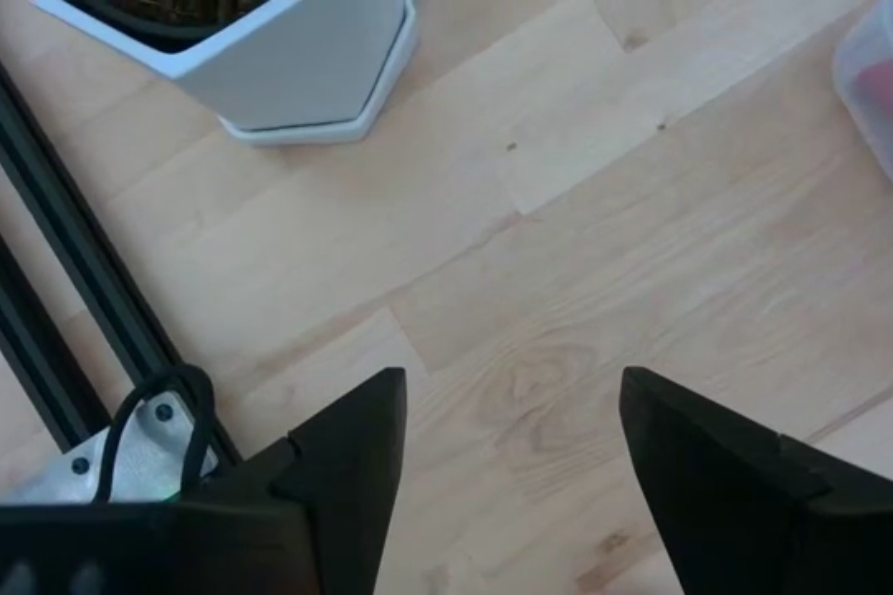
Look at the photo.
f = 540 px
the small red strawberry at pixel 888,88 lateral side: right
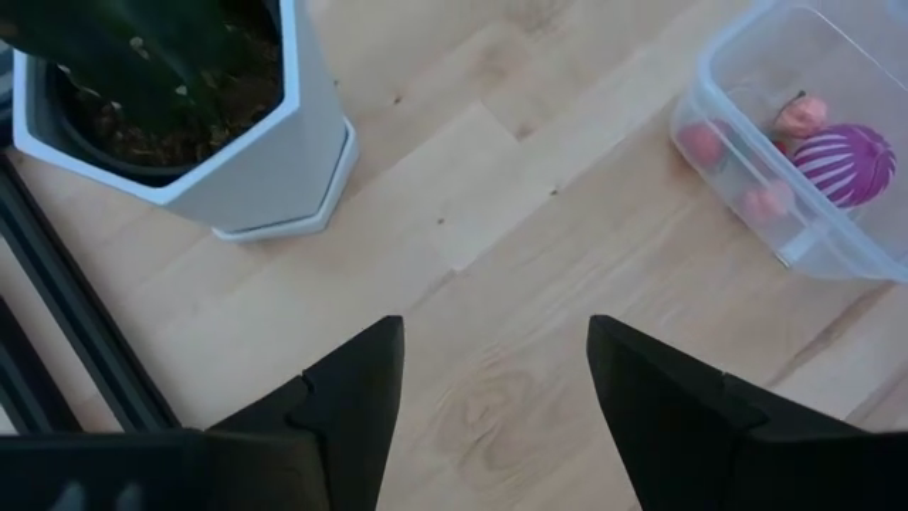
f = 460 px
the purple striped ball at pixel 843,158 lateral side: right
